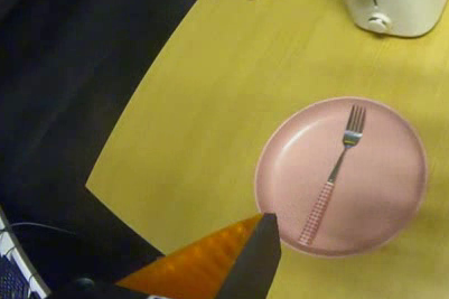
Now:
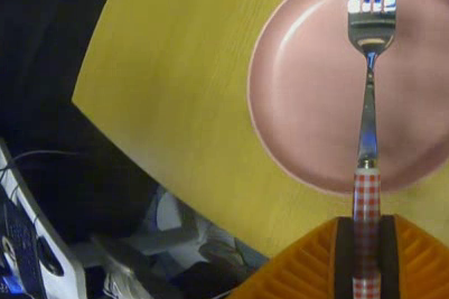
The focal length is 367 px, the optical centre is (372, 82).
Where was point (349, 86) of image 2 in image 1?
[328, 190]
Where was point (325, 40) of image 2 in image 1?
[310, 156]
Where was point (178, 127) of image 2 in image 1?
[188, 219]
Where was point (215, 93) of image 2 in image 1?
[221, 194]
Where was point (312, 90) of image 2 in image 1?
[300, 193]
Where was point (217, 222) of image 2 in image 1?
out of view
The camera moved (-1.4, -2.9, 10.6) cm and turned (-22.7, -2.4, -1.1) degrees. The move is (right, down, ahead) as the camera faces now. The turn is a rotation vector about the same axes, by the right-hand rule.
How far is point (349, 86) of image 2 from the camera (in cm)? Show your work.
Match in image 1: (328, 190)
Lens distortion: too large to triangulate
Depth ≈ 30.6 cm
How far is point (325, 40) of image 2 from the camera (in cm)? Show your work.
Match in image 1: (310, 156)
Lens distortion: too large to triangulate
Depth ≈ 31.8 cm
